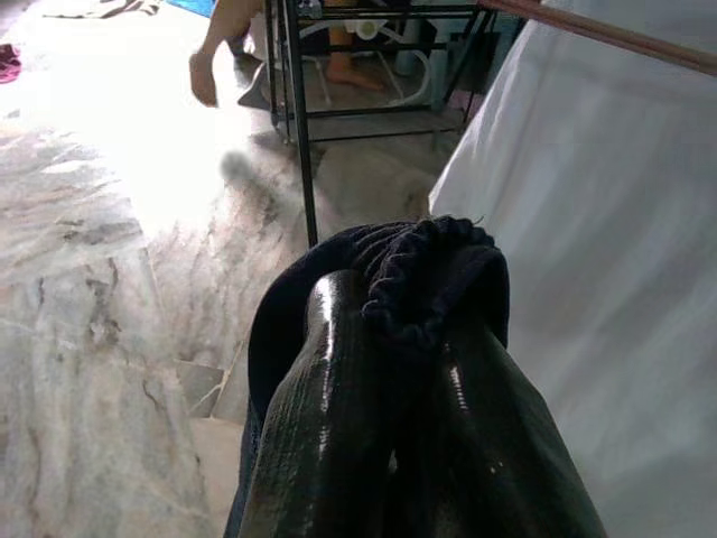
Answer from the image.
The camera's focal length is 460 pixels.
point [534, 105] distance from lens - 348 mm
Distance (point [663, 271], point [286, 242]) - 814 mm
closer one (point [104, 126], point [663, 271]) - Point [663, 271]
point [33, 111] distance from lens - 1342 mm
distance camera to point [286, 242] - 1051 mm
point [604, 364] depth value - 426 mm
viewer distance to point [689, 212] - 321 mm
